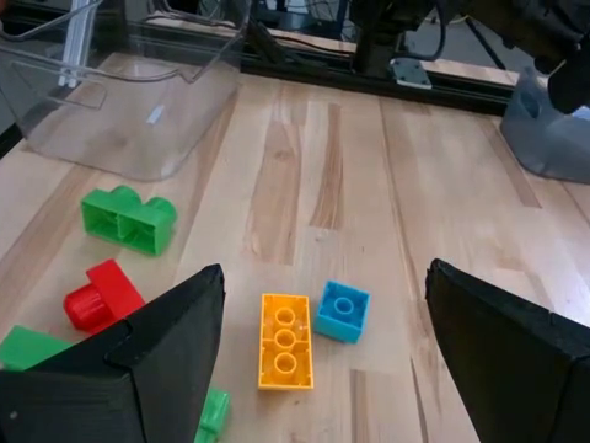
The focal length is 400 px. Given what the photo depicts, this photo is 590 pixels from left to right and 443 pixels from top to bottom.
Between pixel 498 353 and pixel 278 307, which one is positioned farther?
pixel 278 307

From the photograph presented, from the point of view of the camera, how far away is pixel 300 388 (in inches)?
9.12

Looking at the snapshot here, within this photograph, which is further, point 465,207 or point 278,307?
point 465,207

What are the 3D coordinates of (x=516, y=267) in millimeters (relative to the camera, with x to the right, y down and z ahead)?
(201, 42, 360)

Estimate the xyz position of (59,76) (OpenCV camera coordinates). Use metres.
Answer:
(-0.181, -0.111, 0.305)

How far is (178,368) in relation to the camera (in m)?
0.075

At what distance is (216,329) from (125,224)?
0.236 metres

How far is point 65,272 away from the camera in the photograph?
0.291 metres

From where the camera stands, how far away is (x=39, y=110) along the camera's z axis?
335mm

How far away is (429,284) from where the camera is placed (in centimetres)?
10.6

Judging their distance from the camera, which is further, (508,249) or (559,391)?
(508,249)

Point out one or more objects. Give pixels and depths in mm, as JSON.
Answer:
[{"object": "teal brick", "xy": [343, 309], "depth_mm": 282}, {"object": "flat orange brick", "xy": [285, 339], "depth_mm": 258}, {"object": "red brick", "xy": [102, 295], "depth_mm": 247}]

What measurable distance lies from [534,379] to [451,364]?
0.028 metres

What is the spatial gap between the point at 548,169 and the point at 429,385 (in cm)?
33.8

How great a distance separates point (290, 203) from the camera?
37.9 cm

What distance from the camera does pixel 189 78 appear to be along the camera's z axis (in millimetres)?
333

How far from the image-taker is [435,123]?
0.533 m

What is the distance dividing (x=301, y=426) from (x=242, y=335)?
70 mm
